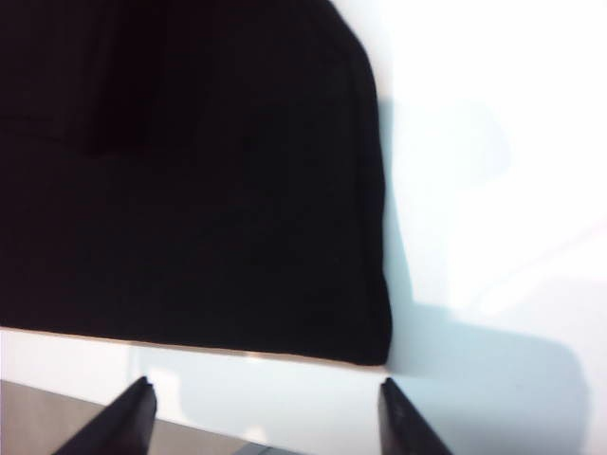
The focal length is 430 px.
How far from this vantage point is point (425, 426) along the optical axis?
3.21 inches

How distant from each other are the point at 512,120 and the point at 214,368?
141 mm

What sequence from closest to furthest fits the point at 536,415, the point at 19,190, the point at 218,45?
the point at 536,415, the point at 218,45, the point at 19,190

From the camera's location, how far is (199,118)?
6.48 inches

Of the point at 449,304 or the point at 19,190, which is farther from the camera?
the point at 19,190

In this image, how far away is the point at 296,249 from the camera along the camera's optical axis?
15.1cm

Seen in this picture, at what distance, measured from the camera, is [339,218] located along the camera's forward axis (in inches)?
5.62

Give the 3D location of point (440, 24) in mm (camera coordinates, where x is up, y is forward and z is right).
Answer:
(59, 127, 39)

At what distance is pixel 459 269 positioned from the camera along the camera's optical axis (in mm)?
129

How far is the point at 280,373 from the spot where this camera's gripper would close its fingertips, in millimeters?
69

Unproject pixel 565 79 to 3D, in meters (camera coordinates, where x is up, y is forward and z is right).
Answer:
(0.038, 0.113, 0.067)

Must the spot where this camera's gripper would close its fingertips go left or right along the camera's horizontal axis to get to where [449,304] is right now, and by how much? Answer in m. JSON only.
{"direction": "right", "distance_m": 0.051}

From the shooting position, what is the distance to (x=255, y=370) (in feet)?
0.549

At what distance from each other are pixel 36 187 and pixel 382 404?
0.202 meters

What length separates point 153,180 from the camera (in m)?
0.180

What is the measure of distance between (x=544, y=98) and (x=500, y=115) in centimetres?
1.1

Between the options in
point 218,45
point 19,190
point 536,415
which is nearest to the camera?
point 536,415

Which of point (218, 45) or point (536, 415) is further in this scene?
point (218, 45)

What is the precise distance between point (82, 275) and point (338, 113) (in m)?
0.147

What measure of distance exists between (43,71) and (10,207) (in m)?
0.075

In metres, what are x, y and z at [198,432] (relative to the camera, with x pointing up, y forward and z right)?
(-0.088, 0.184, -0.047)

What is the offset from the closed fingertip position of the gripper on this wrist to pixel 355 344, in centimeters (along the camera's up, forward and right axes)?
(-0.2, 4.8, 2.4)

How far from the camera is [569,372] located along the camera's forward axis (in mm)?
117

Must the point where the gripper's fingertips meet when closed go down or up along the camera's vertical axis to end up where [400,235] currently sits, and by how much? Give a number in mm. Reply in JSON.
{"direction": "up", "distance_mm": 34}

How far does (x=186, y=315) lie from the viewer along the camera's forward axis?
0.177m

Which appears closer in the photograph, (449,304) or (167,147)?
(449,304)

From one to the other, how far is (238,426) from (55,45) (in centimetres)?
18.6
